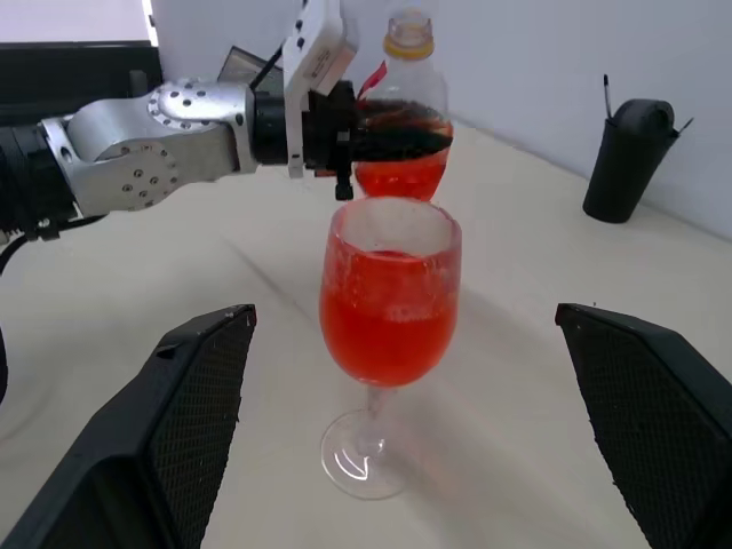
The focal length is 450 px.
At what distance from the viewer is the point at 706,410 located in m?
0.06

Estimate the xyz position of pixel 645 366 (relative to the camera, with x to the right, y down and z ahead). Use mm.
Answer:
(47, 15, 74)

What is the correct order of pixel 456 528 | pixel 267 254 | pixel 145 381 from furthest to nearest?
pixel 267 254, pixel 456 528, pixel 145 381

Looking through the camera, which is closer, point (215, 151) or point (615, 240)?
point (215, 151)

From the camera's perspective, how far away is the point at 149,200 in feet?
0.99

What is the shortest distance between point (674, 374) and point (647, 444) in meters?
0.01

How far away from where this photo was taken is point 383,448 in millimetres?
304

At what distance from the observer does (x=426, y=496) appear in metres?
0.28

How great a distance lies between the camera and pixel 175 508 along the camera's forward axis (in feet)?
0.21

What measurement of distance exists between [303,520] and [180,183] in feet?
0.74

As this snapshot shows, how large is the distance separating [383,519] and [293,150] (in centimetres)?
23.5

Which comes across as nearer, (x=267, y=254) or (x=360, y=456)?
(x=360, y=456)

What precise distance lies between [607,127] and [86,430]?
0.61m

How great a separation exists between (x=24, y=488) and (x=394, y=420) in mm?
235

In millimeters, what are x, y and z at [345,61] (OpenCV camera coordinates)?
(-9, -121, 249)

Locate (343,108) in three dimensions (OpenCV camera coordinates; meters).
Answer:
(-0.011, -0.106, 0.282)

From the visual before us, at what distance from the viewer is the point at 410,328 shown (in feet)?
0.64

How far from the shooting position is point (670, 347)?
7.4 centimetres

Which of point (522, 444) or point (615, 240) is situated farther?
point (615, 240)

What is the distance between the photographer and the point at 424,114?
308 millimetres

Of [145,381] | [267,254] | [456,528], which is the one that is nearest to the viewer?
[145,381]

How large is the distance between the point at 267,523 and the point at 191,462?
0.22 metres

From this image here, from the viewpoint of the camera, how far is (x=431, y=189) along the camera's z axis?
0.35 m
